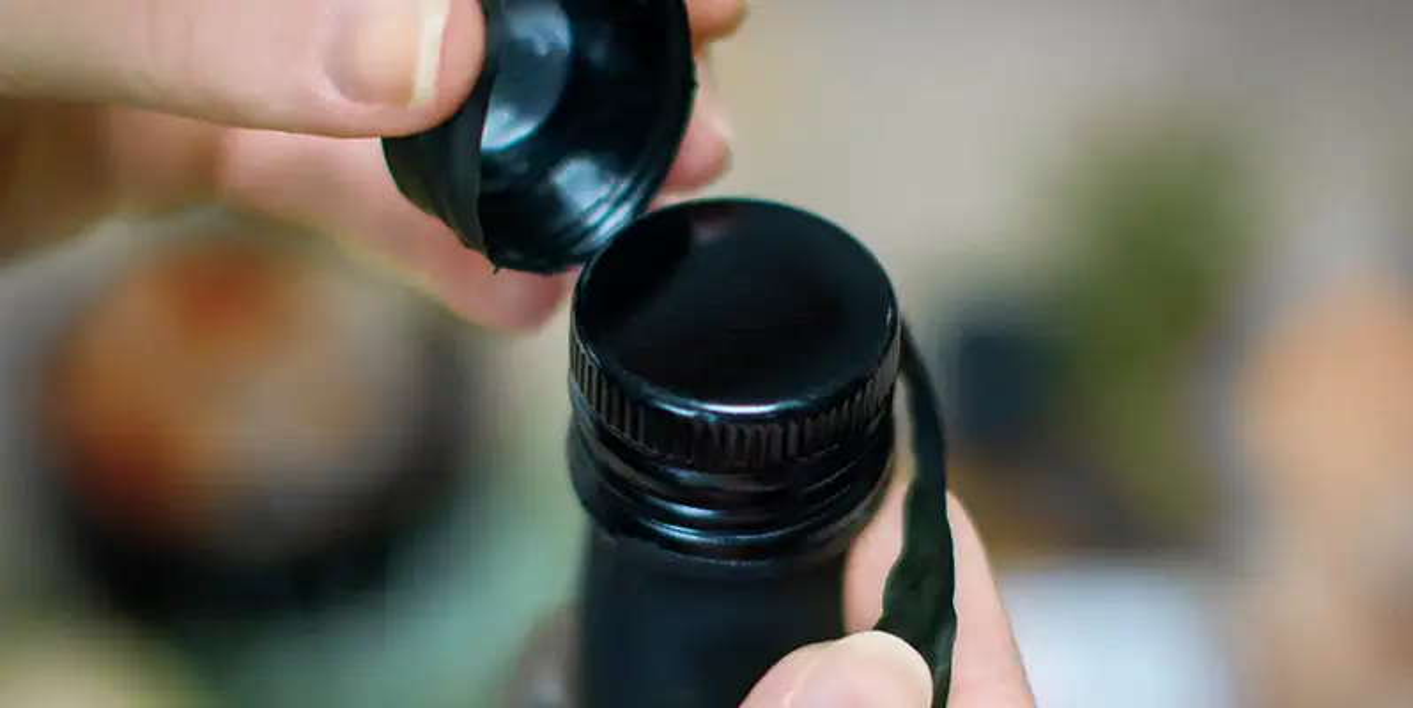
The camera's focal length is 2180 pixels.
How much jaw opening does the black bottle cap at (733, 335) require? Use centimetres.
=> 3.1 cm
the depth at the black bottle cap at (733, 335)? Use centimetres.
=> 21.1 cm
